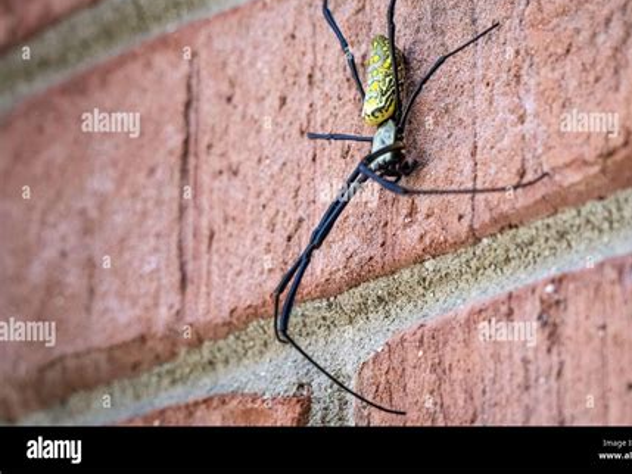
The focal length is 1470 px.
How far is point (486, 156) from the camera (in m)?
0.27
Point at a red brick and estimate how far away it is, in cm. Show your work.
Position in the image: (232, 412)
Edges: (123, 423), (310, 408)
Span in the image = sqrt((310 - 123)**2 + (423 - 408)**2) = 188 px
Physical span ~ 4.0 cm
Depth = focal length * physical span / span in the image = 1470 * 4.0 / 188 = 31.3 cm
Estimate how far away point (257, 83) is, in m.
0.33
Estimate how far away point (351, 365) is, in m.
0.29
